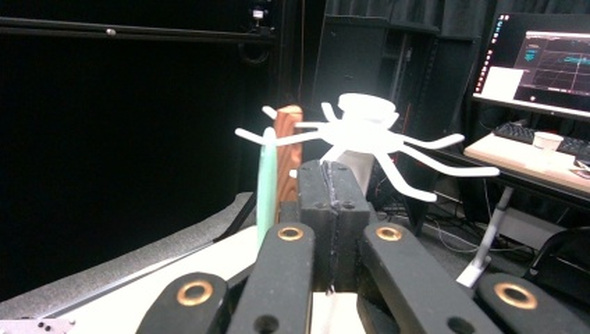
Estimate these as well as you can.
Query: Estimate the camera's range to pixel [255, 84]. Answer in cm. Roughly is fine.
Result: Roughly 156 centimetres
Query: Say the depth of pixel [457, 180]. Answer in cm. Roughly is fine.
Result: Roughly 207 centimetres
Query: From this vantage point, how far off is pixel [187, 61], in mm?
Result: Roughly 1261 millimetres
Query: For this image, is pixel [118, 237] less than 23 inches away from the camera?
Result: No
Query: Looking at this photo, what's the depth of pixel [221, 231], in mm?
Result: Roughly 1598 millimetres
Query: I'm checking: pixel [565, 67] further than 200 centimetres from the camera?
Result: No
